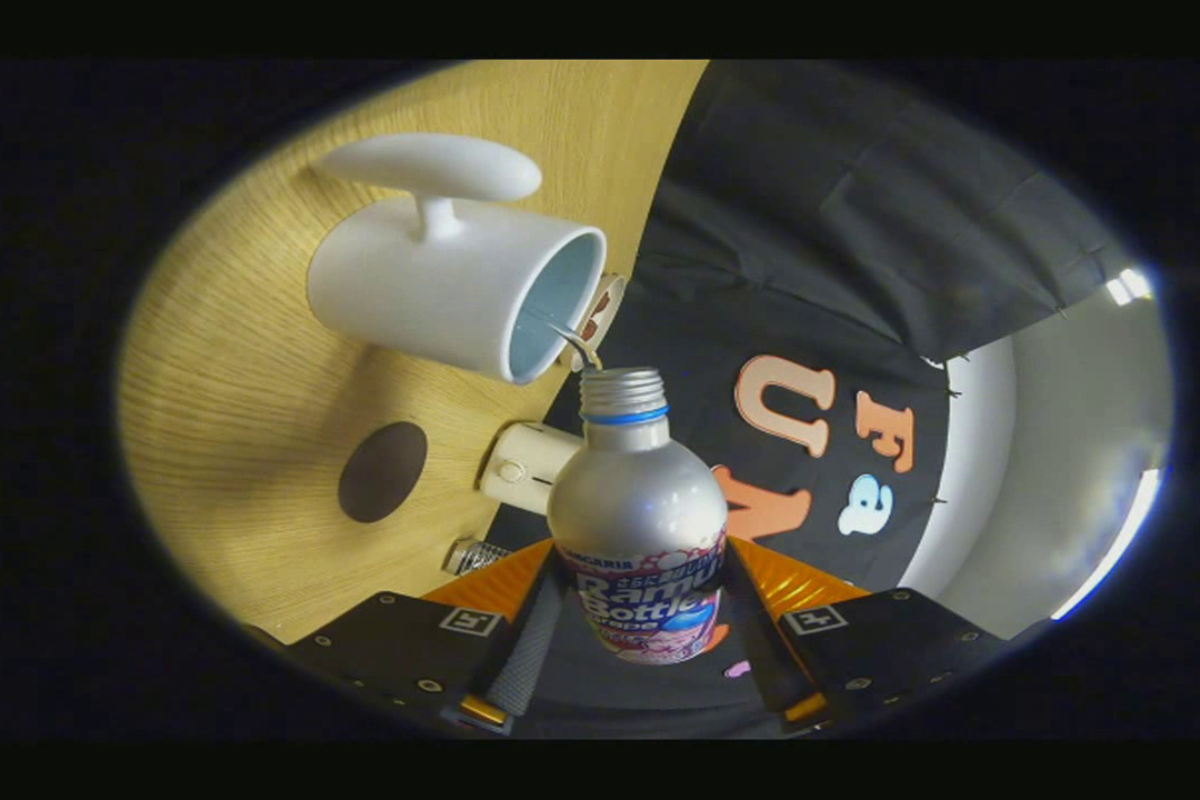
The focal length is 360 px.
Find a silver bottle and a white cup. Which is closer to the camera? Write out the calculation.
Silver bottle: at (637, 509), depth ≈ 10.2 cm
White cup: at (449, 276), depth ≈ 7.9 cm
Compare the depths: 7.9 < 10.2
Answer: white cup
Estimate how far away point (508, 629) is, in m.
0.07
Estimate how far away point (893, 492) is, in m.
0.77
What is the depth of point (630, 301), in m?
0.82
